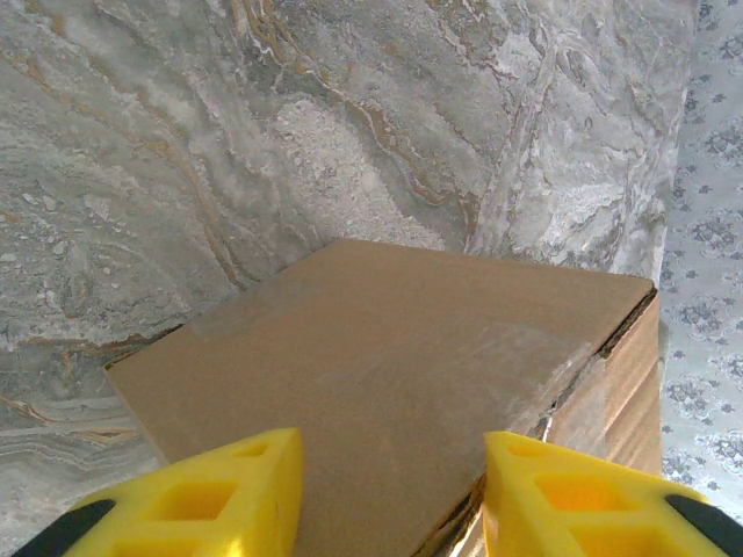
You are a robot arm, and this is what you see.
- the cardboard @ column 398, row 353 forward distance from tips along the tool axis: 4.0 cm
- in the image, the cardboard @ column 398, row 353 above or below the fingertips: above
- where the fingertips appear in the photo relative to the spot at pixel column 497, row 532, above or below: above
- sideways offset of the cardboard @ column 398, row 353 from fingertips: 0.4 cm right
